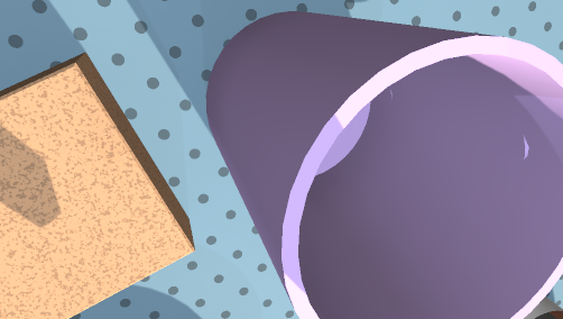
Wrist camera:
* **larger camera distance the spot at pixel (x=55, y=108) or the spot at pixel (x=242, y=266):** The spot at pixel (x=242, y=266).
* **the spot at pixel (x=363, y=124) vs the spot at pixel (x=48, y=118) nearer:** The spot at pixel (x=48, y=118).
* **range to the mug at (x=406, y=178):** 15.9 cm.
